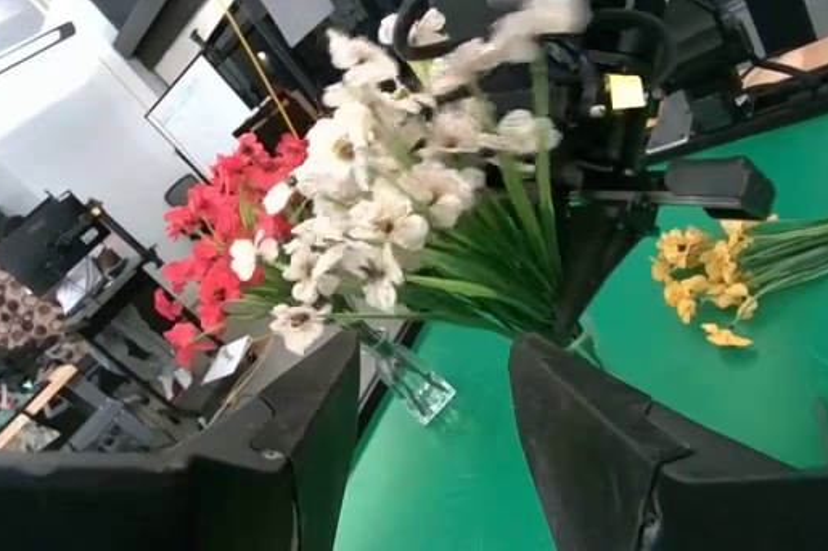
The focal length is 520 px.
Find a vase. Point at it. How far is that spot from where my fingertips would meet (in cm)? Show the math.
Where the fingertips would meet: at (421, 358), depth ≈ 11.0 cm
Vase: at (420, 387), depth ≈ 58.0 cm
Forward = object depth − fingertip depth = 58.0 − 11.0 = 47.0 cm
Right of the fingertips ≈ 4.3 cm
Down from the fingertips ≈ 11.5 cm
Total distance = √(forward² + right² + down²) = √(47.0² + 4.3² + 11.5²) = 48.6 cm
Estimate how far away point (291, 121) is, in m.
2.992
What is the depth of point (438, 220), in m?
0.259
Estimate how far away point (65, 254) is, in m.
3.180
